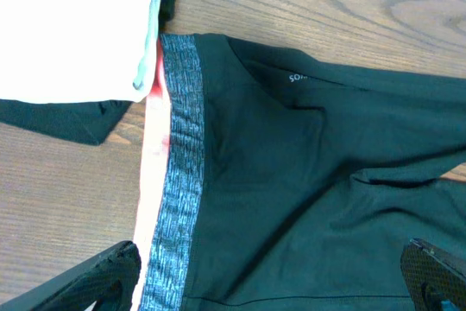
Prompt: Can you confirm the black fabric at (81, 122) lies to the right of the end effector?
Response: no

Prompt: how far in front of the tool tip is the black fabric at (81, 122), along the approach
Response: 0.191 meters forward.

